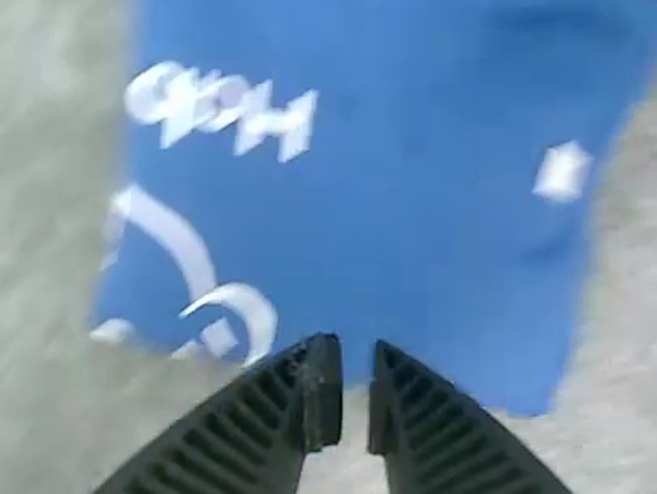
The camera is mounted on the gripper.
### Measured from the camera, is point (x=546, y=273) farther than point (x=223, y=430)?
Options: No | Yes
Yes

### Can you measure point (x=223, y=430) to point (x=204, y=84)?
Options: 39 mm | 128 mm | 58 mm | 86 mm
128 mm

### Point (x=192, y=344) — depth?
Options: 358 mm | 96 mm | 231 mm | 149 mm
231 mm

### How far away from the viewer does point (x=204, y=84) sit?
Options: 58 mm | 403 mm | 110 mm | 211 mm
211 mm

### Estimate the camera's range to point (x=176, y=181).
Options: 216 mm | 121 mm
216 mm

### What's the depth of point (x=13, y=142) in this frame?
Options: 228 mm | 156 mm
228 mm

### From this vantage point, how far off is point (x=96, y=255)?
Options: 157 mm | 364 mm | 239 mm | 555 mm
239 mm

